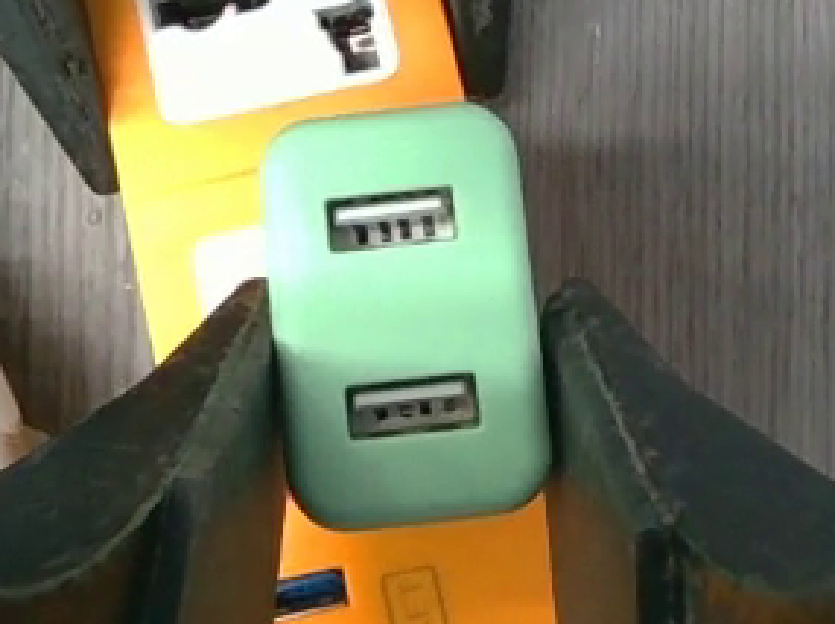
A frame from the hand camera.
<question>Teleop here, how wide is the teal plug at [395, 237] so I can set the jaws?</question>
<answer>2.5 cm</answer>
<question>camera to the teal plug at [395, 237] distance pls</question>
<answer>12.1 cm</answer>
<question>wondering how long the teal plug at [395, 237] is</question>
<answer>3.9 cm</answer>
